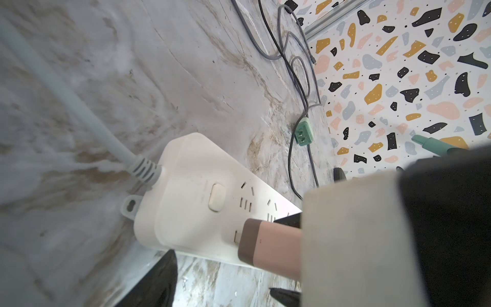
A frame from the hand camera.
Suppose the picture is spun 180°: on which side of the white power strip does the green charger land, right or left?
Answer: left
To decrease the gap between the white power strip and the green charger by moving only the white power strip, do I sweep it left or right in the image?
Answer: right
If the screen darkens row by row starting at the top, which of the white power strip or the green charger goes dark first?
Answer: the green charger
